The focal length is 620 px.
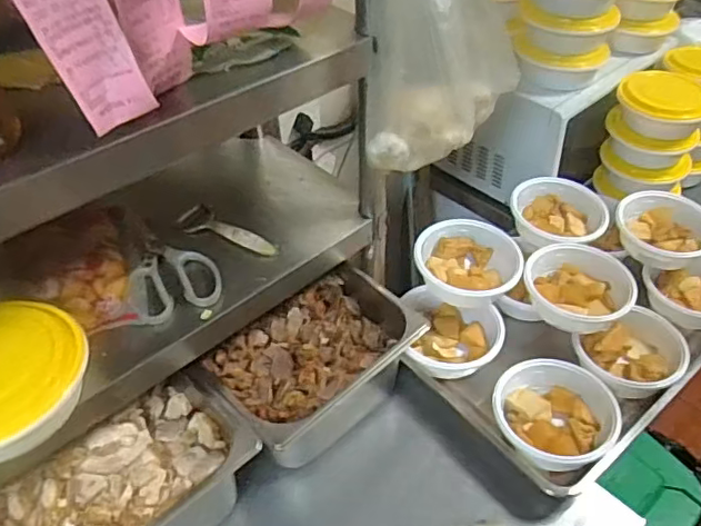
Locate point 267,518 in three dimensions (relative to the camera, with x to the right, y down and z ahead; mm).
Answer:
(-108, 338, 840)

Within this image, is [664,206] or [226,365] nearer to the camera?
[226,365]

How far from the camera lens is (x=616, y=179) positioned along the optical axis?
119.2 centimetres

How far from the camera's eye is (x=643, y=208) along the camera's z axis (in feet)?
3.707

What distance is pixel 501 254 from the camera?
1023 mm

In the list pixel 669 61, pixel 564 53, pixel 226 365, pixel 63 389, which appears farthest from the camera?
pixel 669 61

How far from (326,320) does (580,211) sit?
0.540 meters

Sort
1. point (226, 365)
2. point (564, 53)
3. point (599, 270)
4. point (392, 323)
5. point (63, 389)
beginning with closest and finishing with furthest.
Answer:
1. point (63, 389)
2. point (226, 365)
3. point (392, 323)
4. point (599, 270)
5. point (564, 53)

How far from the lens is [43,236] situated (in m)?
0.769

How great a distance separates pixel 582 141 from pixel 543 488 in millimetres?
757

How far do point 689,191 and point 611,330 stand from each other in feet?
1.734

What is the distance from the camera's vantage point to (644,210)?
112.8cm

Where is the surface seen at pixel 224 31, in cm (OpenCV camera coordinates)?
(-9.7, -18.1, 50.2)

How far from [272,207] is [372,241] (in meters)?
0.147

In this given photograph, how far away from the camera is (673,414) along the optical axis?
1.639 meters

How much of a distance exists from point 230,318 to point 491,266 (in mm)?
470

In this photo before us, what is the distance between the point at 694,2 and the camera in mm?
1997

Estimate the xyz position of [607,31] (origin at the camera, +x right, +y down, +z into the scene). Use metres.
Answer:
(0.457, -0.412, 1.068)

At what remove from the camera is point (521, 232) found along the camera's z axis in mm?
1085

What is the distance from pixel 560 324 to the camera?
93.1 cm

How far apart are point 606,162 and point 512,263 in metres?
0.380

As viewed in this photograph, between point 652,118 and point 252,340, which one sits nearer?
point 252,340
